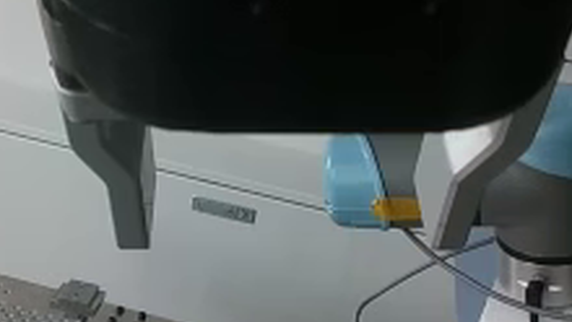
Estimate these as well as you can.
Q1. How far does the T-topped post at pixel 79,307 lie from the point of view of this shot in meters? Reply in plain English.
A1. In this image, the depth of the T-topped post at pixel 79,307 is roughly 0.76 meters.

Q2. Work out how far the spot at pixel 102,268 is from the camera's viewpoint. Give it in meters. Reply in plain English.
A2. The depth of the spot at pixel 102,268 is 1.47 meters.

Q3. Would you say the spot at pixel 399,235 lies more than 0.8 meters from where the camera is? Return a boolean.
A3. true

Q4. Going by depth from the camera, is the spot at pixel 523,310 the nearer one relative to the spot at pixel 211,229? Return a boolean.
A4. true

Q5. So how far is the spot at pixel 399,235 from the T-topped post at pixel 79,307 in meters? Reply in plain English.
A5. The spot at pixel 399,235 and the T-topped post at pixel 79,307 sit about 0.73 meters from each other.

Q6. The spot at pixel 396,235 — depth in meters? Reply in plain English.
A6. The estimated depth of the spot at pixel 396,235 from the camera is 1.37 meters.

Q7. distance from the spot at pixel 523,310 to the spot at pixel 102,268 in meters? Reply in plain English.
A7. The distance of the spot at pixel 523,310 from the spot at pixel 102,268 is about 1.05 meters.

